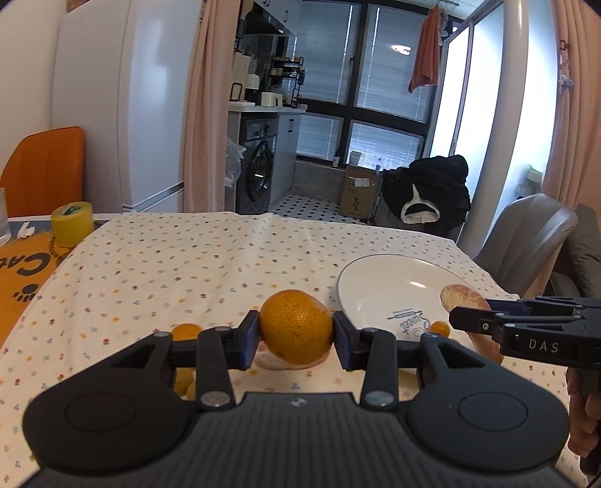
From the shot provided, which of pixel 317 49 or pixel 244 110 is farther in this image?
pixel 317 49

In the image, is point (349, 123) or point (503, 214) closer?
point (503, 214)

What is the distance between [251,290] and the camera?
0.33 meters

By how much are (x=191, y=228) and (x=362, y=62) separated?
8.734ft

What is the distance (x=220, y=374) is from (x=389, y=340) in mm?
57

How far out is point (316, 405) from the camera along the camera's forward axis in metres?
0.06

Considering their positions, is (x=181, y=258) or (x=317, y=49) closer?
(x=181, y=258)

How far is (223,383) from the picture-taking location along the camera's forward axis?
0.07 meters

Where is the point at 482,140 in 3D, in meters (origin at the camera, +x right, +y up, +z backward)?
(0.971, 0.584, -1.158)

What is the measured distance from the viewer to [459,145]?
1.57 meters

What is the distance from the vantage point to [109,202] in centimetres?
82.8

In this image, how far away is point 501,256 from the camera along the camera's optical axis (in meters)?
1.02

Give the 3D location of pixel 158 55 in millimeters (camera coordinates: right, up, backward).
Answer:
(-481, 674, -696)

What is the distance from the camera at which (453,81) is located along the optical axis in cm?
167.7

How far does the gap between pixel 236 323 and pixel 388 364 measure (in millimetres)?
231

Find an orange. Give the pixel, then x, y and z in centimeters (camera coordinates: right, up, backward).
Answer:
(296, 327), at (-0.1, -3.5, -12.8)

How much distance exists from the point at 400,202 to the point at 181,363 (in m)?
1.22

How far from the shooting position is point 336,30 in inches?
84.91
